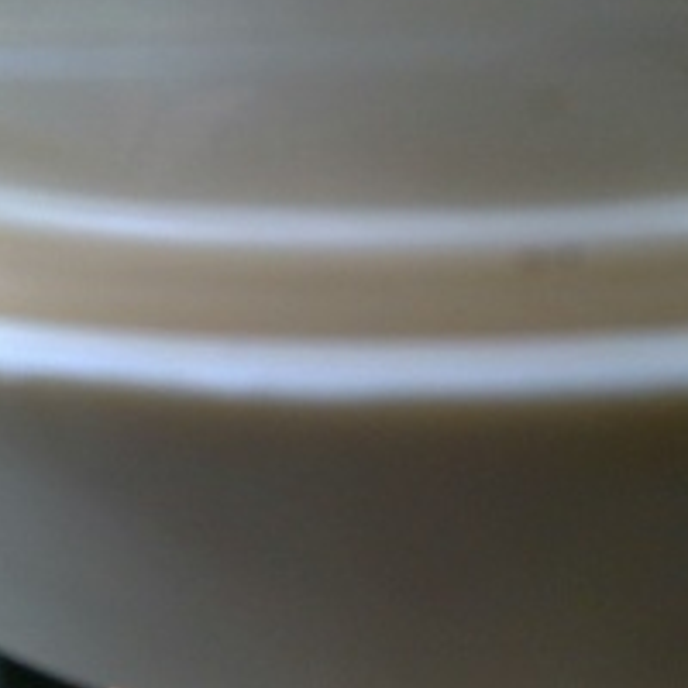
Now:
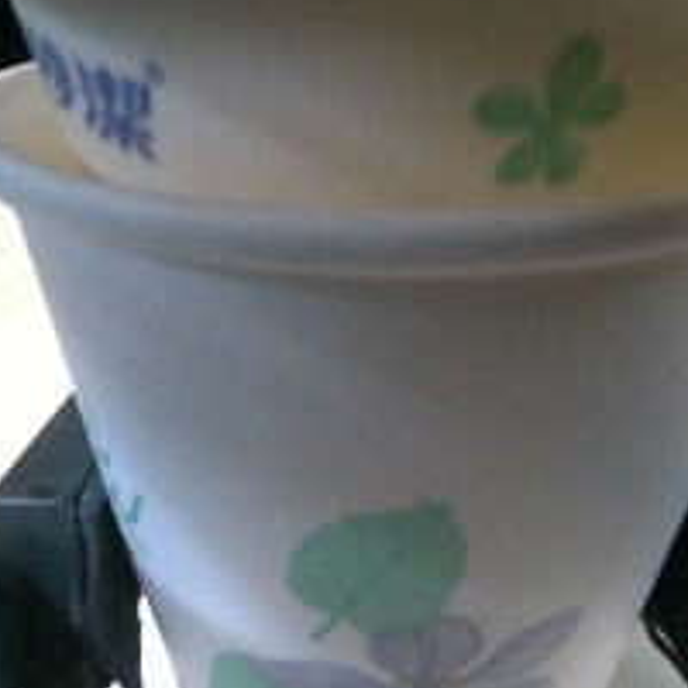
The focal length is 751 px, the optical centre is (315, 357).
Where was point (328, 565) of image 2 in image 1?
out of view
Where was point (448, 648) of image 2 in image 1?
out of view
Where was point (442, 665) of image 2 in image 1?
out of view
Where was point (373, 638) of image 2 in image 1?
out of view
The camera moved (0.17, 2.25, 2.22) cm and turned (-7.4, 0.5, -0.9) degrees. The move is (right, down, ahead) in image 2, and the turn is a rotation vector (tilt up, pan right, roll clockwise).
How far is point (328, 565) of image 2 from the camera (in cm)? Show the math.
In image 1: out of view, so can't triangulate
Depth: about 5.6 cm
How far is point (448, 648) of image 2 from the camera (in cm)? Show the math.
In image 1: out of view, so can't triangulate
Depth: about 6.2 cm
